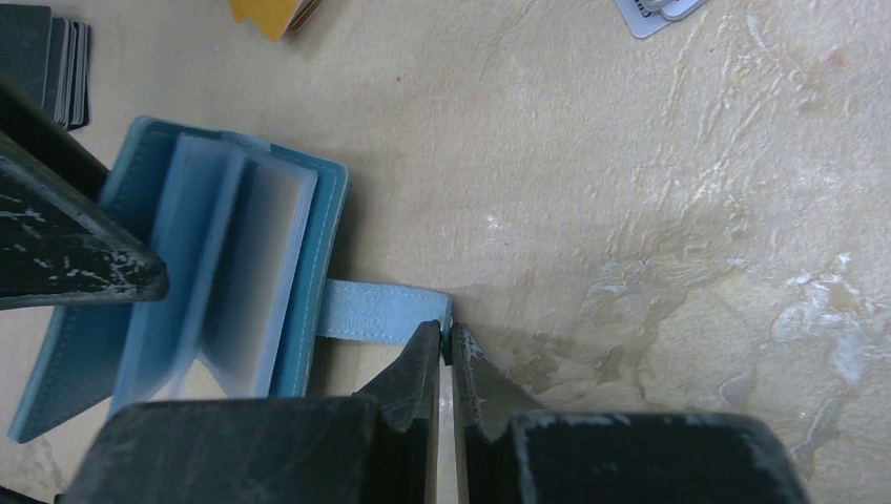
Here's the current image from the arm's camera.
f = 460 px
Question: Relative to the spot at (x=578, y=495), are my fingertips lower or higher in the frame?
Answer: Higher.

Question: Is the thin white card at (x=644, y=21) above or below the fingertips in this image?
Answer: Above.

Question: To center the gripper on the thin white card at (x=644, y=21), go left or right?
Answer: Right.

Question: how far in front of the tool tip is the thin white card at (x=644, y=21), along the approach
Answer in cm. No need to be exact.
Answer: 5 cm.

